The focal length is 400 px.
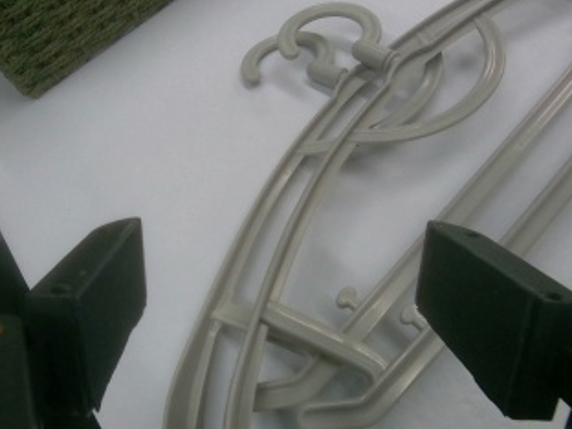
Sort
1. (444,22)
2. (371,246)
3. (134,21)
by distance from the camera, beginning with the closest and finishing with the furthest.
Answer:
(371,246) → (444,22) → (134,21)

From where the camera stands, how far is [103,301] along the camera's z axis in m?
0.071

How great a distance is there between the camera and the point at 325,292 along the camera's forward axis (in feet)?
0.639

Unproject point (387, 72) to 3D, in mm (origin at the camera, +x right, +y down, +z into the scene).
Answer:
(60, -85, 245)

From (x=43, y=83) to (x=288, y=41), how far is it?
0.672ft

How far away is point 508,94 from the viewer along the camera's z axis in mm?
242

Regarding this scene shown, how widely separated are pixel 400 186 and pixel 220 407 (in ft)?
0.467

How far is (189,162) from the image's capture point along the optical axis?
25.1cm

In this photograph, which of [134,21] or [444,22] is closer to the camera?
[444,22]

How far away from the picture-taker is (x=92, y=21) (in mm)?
311

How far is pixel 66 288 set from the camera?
6.3cm

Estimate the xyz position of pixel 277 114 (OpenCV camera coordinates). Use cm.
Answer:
(-0.6, -6.5, 26.1)

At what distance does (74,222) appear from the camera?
238 mm

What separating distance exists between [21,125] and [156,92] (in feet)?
0.377

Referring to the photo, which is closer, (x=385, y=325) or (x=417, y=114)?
(x=385, y=325)

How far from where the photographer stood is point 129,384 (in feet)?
0.601

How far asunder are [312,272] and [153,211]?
0.340ft
